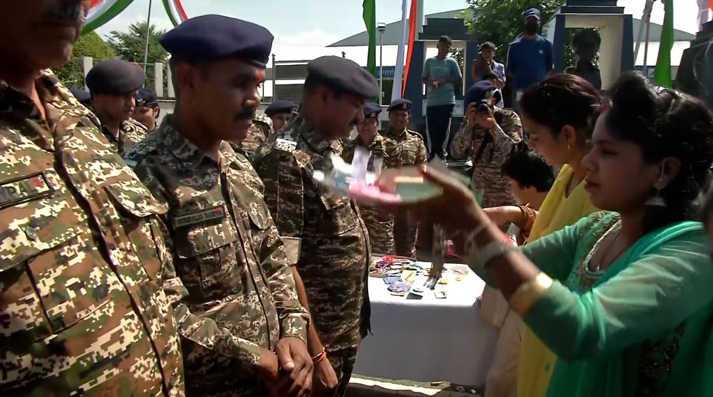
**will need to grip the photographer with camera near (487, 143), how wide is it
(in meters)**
0.43 m.

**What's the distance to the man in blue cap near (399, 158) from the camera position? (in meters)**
4.70 m.

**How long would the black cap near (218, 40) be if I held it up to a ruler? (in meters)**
0.25 m.

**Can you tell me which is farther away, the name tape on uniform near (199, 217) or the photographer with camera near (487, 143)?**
The photographer with camera.

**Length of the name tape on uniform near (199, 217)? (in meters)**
0.12 m.

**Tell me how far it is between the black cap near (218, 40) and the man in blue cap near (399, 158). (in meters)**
3.15 m.

